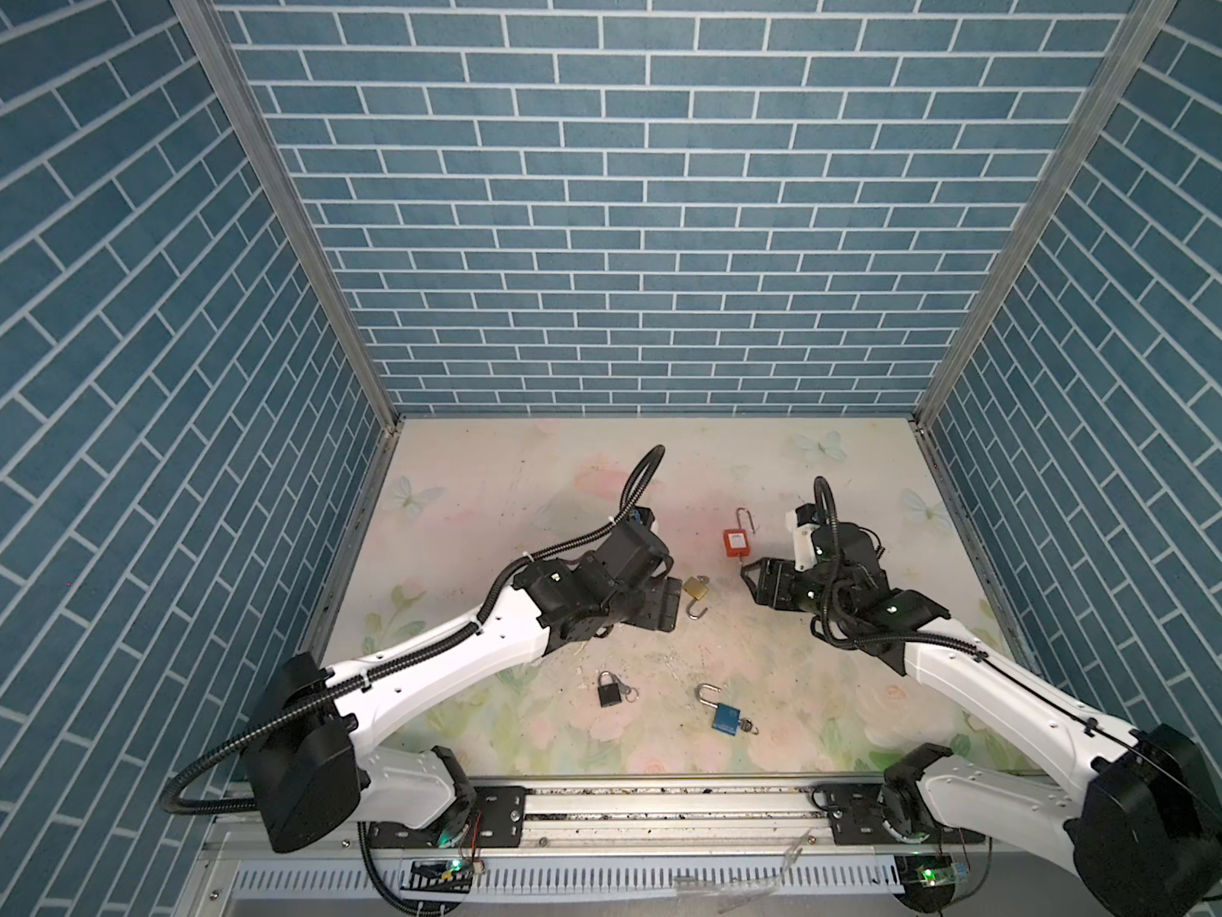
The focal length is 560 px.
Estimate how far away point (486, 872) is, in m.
0.715
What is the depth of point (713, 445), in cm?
119.8
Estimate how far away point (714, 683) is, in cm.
87.1
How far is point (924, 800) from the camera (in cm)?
64.2
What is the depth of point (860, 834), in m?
0.740
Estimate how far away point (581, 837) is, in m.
0.741
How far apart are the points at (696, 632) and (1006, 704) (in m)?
0.493
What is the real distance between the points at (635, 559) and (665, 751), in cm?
38.1
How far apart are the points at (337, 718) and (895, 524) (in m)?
0.978
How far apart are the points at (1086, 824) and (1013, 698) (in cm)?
9.5
